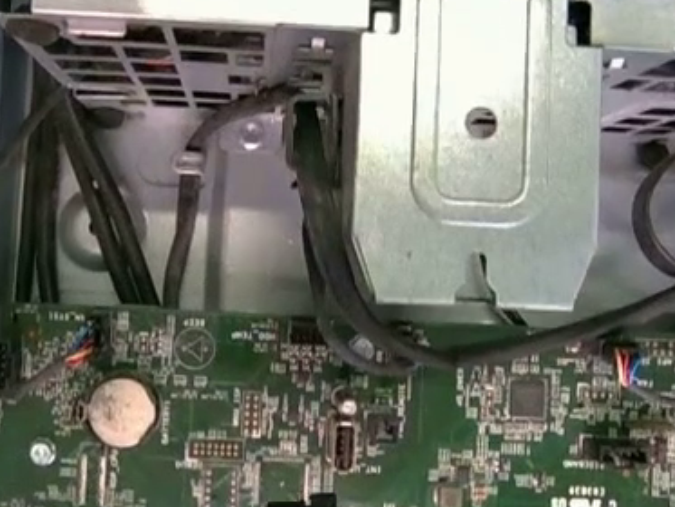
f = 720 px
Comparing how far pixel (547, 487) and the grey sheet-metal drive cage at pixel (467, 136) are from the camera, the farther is pixel (547, 487).
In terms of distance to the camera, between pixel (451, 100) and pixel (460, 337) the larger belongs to pixel (460, 337).
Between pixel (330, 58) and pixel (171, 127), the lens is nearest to pixel (330, 58).
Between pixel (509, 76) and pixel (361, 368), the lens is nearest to pixel (509, 76).
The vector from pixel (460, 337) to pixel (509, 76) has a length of four inches.
